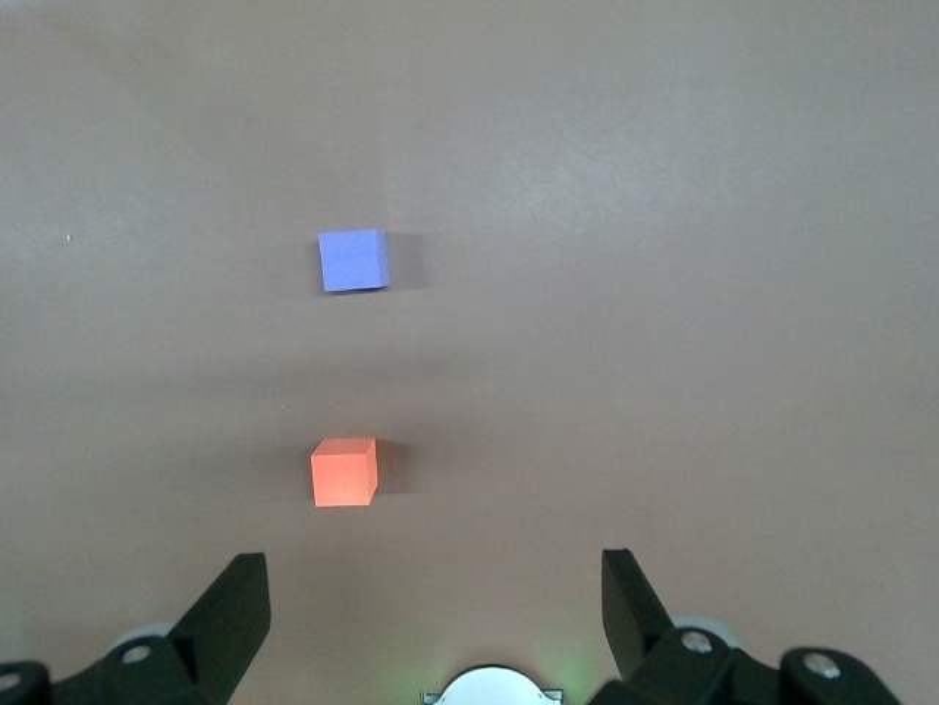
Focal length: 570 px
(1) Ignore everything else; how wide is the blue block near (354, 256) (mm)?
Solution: 68 millimetres
